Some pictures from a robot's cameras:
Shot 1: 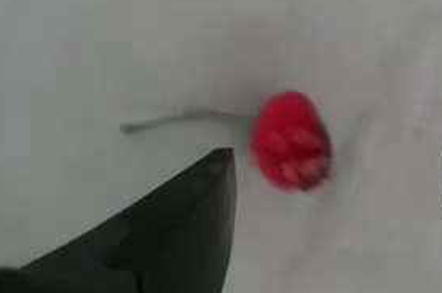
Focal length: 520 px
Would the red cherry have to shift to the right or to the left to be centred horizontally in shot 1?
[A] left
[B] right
A
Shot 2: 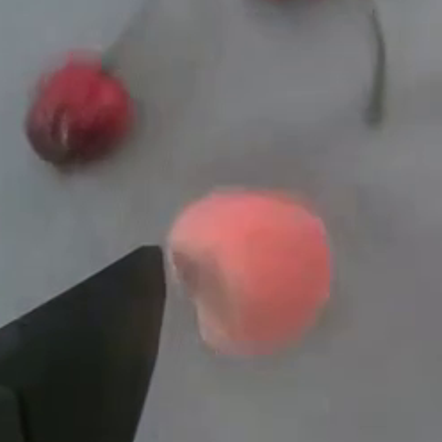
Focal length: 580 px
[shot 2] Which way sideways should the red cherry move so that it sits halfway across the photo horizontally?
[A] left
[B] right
B
